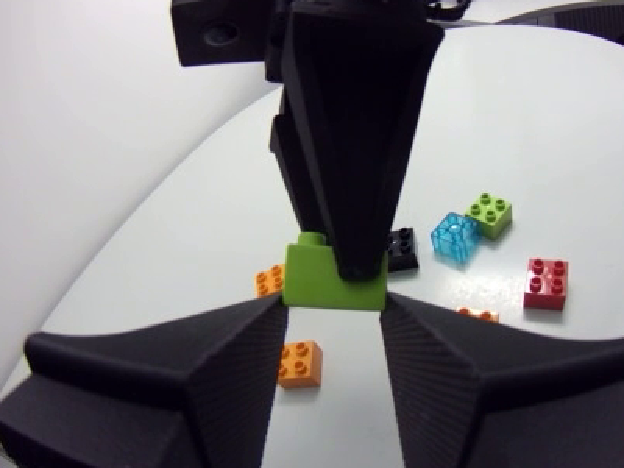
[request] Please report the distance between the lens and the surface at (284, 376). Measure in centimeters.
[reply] 24.4
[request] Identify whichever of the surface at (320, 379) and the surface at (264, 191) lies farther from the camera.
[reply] surface at (264, 191)
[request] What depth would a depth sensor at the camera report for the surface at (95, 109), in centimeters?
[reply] 57.9
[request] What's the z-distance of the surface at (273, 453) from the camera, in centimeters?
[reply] 21.9
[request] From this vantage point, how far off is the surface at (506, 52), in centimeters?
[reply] 53.6
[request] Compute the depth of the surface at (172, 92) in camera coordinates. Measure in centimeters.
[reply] 72.8
